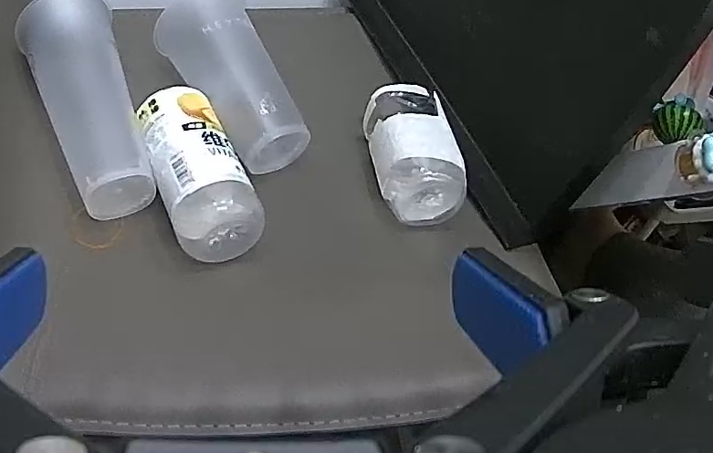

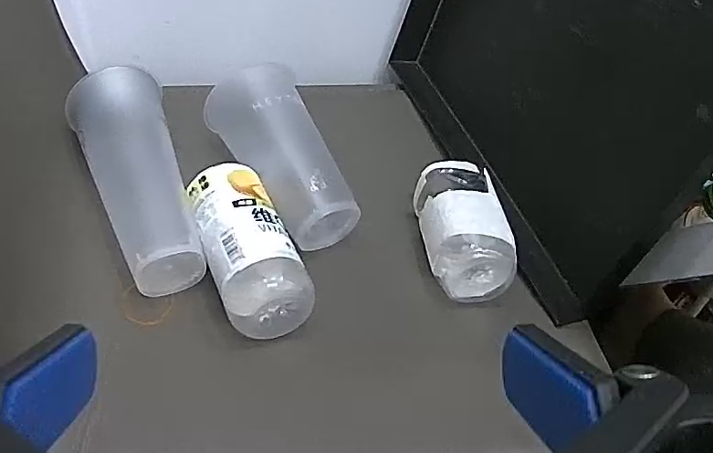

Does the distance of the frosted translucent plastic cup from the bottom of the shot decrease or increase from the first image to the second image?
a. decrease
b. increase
a. decrease
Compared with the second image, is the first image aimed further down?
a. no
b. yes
b. yes
